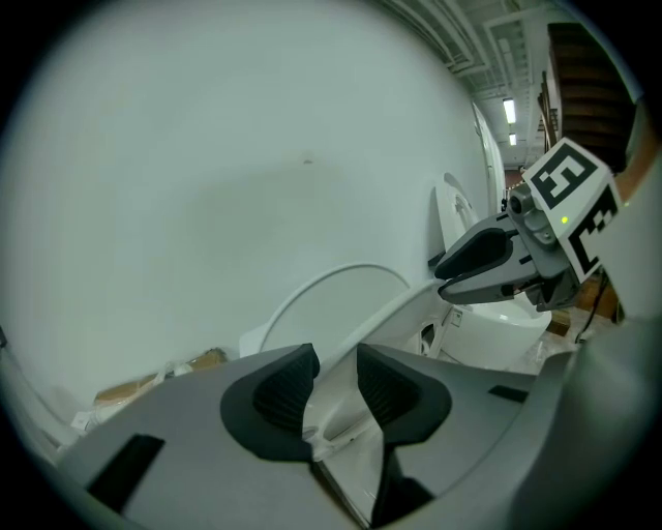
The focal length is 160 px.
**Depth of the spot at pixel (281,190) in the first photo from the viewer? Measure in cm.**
35.9 cm.

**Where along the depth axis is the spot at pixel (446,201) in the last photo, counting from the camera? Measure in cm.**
59.4 cm.

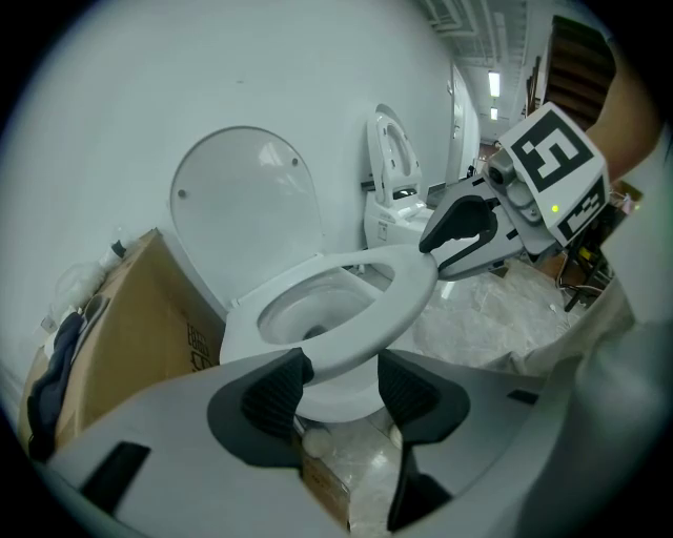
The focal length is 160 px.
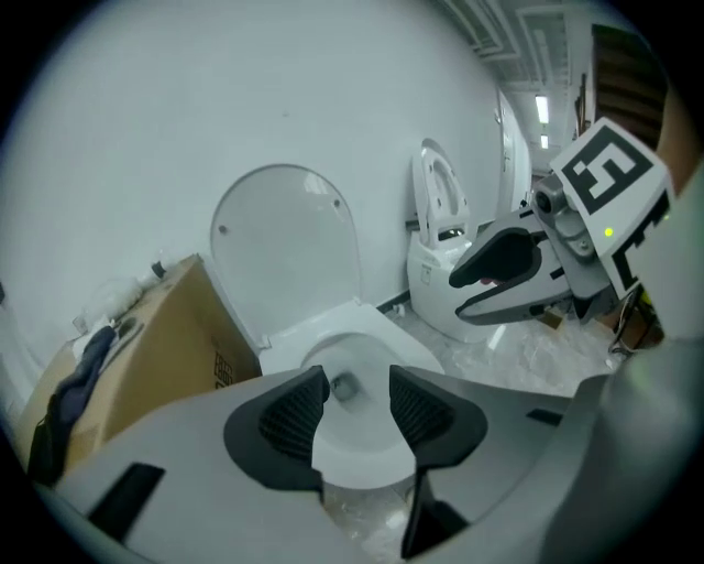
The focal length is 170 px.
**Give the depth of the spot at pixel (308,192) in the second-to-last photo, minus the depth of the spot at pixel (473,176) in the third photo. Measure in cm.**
-81.1 cm.

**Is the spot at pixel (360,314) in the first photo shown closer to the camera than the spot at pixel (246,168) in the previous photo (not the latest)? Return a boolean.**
True

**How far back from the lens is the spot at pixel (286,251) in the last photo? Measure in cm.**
38.2 cm.

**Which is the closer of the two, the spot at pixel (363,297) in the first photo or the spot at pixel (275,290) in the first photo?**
The spot at pixel (363,297) in the first photo.

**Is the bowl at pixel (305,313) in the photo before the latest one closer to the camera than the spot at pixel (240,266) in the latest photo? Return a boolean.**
False

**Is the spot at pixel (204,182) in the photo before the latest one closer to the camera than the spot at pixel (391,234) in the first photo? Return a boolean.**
True

